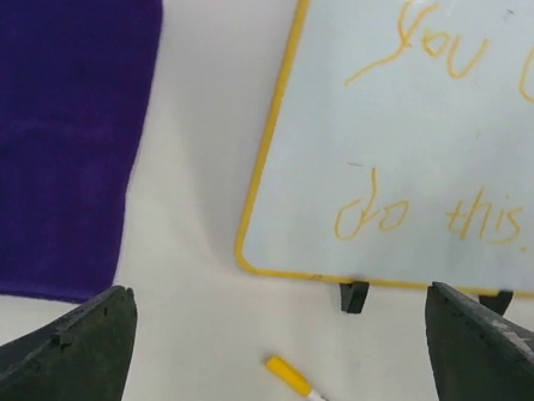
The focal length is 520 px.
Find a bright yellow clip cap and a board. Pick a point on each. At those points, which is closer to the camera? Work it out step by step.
Bright yellow clip cap: pixel (279, 366), depth ≈ 40.6 cm
Board: pixel (508, 72), depth ≈ 35.6 cm
Compare the depths: 35.6 < 40.6
Answer: board
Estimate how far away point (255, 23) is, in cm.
52.8
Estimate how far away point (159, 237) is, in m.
0.41
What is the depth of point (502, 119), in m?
0.38
